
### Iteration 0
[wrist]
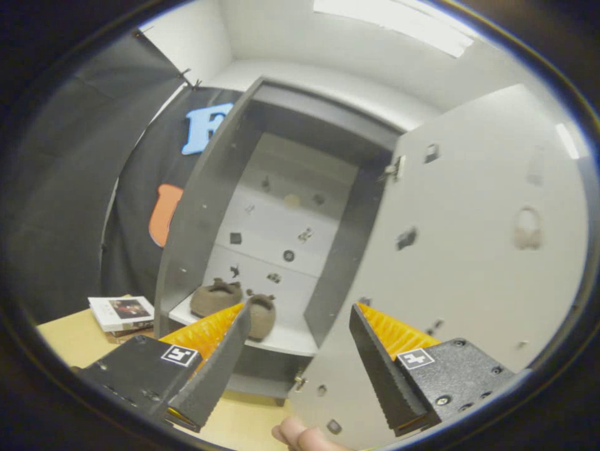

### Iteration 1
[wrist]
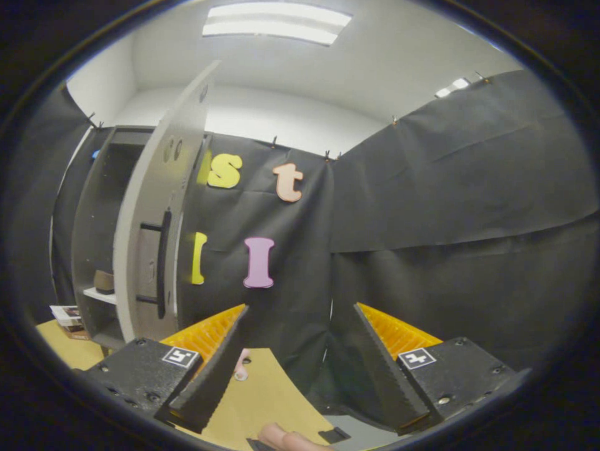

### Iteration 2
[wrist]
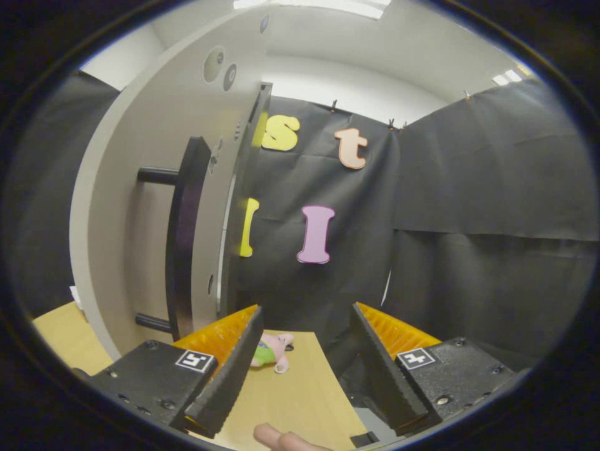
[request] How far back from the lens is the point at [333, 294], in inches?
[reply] 39.0 inches.
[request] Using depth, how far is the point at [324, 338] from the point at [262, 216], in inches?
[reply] 32.9 inches.
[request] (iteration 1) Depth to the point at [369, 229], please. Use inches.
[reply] 36.7 inches.
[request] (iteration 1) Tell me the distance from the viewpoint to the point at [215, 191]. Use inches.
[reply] 41.4 inches.
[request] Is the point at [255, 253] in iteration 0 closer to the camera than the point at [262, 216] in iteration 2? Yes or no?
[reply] Yes.
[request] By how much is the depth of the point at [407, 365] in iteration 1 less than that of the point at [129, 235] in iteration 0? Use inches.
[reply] 26.5 inches.
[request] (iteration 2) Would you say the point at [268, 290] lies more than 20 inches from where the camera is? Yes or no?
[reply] Yes.
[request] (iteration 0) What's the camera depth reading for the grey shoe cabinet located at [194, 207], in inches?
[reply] 13.8 inches.
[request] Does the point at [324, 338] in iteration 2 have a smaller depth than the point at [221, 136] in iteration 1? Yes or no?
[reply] Yes.
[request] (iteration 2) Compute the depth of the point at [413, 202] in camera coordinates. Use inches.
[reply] 35.4 inches.
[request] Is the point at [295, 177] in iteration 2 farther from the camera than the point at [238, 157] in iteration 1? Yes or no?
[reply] No.
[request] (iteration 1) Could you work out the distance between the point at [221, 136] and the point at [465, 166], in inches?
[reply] 50.7 inches.
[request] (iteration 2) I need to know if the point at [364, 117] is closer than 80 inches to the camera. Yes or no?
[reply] Yes.
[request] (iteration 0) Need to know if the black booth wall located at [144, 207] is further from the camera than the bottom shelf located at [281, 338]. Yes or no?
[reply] Yes.
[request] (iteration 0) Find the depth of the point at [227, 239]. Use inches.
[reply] 23.6 inches.
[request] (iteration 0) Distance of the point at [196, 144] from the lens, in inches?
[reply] 31.4 inches.
